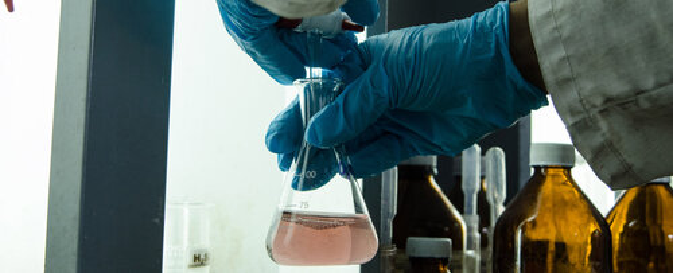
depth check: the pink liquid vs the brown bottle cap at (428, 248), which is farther the brown bottle cap
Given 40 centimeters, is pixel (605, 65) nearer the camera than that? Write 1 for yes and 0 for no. 0
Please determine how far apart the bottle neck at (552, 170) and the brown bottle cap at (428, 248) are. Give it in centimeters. 11.6 centimeters
